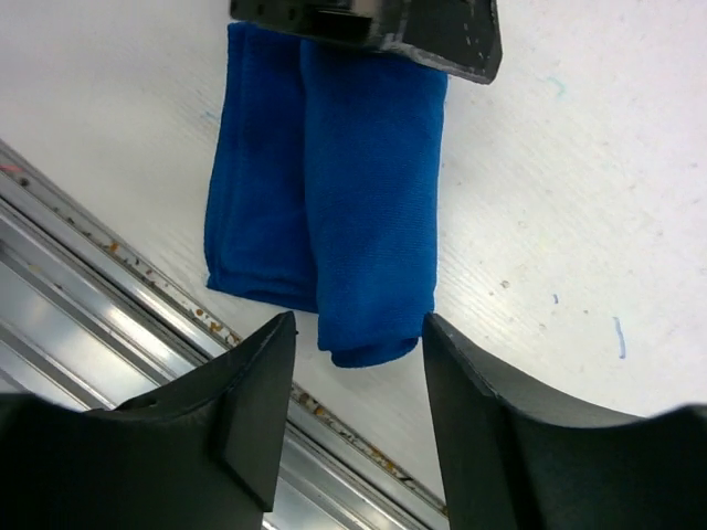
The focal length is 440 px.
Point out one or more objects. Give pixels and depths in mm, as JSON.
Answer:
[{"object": "metal rail", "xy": [111, 254], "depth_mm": 225}]

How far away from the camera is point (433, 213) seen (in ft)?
0.647

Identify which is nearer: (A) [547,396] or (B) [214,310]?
(A) [547,396]

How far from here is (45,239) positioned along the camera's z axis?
22.1cm

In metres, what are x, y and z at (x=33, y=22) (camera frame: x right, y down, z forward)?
(-0.174, -0.132, 0.228)

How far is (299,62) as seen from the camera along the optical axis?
0.703ft

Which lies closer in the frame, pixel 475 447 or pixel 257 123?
pixel 475 447

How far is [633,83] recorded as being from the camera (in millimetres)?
258

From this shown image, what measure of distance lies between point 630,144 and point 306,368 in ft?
0.750

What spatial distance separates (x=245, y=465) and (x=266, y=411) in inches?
0.71

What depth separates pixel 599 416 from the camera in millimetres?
68

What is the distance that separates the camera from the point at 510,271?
0.244 m

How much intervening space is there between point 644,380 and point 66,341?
314mm

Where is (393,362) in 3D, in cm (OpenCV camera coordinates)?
(1.7, 4.9, 23.5)

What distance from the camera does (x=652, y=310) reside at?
25.0cm

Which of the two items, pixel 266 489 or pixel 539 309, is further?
pixel 539 309

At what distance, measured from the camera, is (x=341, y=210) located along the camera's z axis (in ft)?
0.597

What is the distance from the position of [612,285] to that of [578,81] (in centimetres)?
12.2
